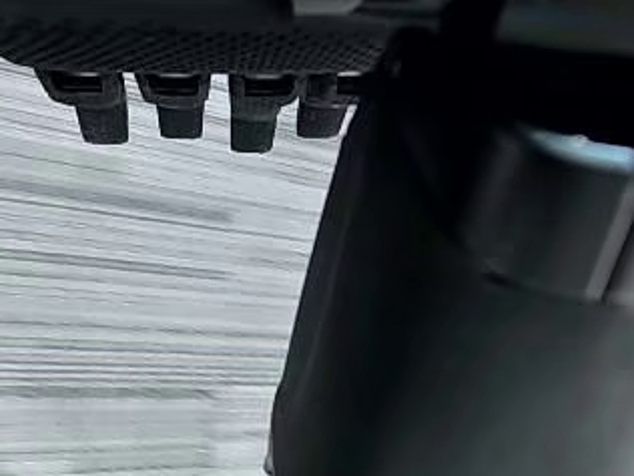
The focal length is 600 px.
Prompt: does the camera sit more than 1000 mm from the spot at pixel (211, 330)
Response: No

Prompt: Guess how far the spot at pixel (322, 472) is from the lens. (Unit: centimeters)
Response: 6.1

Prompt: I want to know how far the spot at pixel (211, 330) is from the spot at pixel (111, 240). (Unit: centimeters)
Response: 14.8

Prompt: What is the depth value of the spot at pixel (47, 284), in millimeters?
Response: 550

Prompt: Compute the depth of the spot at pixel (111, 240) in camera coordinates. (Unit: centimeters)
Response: 59.1

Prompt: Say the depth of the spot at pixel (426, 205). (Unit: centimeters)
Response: 5.1

